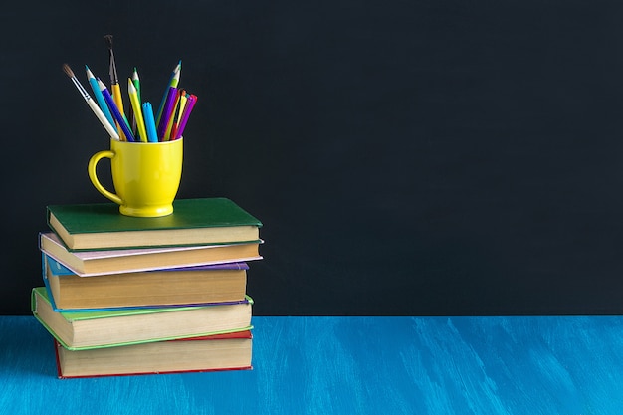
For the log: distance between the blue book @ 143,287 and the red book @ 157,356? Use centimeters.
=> 8
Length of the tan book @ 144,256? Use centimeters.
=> 23
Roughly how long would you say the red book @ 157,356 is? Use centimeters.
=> 21
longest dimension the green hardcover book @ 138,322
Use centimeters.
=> 22
